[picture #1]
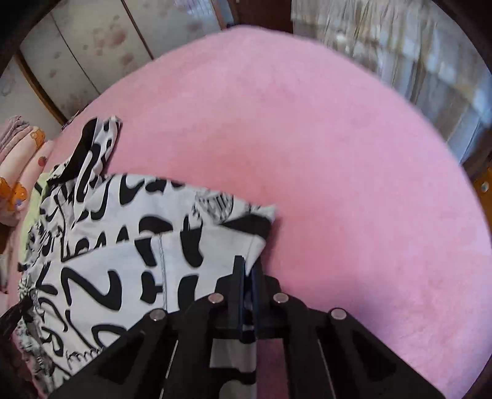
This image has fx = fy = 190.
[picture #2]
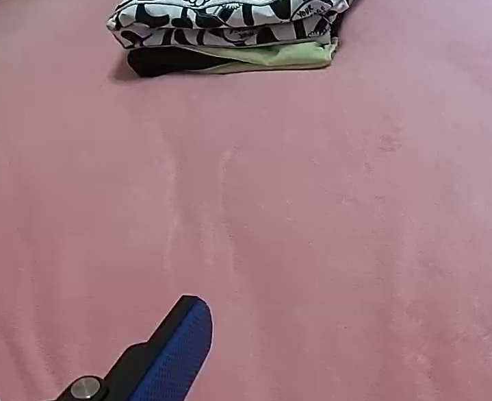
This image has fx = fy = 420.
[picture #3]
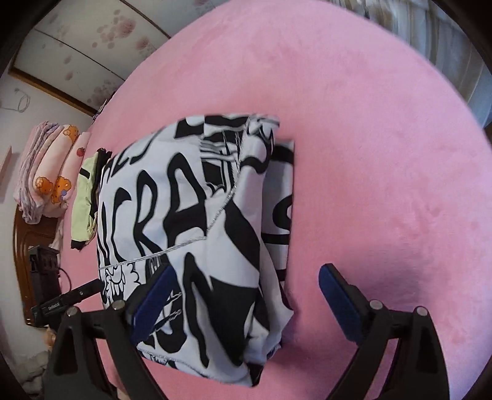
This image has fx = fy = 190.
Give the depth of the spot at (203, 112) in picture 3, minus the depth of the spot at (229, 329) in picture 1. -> 15.3 centimeters
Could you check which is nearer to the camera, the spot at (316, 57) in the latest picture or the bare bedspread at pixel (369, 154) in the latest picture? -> The bare bedspread at pixel (369, 154) in the latest picture
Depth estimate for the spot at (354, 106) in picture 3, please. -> Approximately 12.7 centimeters
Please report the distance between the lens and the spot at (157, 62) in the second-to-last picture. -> Approximately 53.3 centimeters
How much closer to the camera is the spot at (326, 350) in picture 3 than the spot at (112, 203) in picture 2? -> 32.7 centimeters
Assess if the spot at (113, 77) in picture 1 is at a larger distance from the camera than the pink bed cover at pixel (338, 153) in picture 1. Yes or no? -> Yes
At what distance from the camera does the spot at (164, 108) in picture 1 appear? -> Approximately 27.3 centimeters
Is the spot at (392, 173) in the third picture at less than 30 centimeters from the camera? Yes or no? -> Yes
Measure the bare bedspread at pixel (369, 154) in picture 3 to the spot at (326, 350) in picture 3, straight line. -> Approximately 14.8 centimeters
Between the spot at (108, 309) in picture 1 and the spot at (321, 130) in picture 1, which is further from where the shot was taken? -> The spot at (321, 130) in picture 1
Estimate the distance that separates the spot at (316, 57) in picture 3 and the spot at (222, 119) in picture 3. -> Approximately 13.9 centimeters
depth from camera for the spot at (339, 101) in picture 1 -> Approximately 18.2 centimeters
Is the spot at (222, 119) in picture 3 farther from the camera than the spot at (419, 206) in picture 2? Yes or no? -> No
